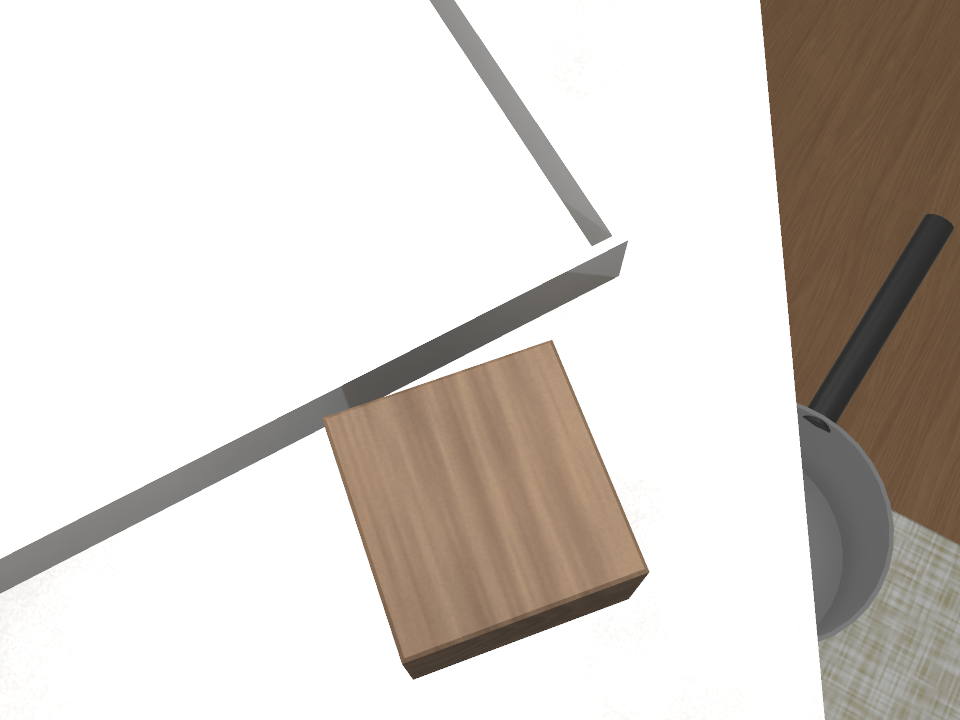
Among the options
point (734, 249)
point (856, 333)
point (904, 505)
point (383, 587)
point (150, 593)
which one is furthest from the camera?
point (904, 505)

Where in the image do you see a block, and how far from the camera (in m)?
(484, 508), 0.221 m

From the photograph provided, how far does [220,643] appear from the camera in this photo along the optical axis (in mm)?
247

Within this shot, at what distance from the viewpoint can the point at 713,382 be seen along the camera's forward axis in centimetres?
26.9

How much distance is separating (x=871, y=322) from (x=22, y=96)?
604mm

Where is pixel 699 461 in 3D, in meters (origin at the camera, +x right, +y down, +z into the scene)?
(0.053, 0.024, 0.262)

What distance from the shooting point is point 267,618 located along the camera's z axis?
0.249 metres

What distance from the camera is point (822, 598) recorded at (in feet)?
2.574

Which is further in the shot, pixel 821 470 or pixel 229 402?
pixel 821 470

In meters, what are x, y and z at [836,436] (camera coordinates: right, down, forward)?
(0.244, 0.052, 0.743)

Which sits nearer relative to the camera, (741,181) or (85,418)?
(85,418)

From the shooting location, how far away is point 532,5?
1.021ft

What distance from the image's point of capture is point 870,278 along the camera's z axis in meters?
1.555

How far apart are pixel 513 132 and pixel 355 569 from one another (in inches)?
4.84

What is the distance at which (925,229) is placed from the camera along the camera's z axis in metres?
0.761

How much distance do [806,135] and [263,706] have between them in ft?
5.115

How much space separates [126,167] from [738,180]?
16.3cm

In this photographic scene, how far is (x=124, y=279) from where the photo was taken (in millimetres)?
277
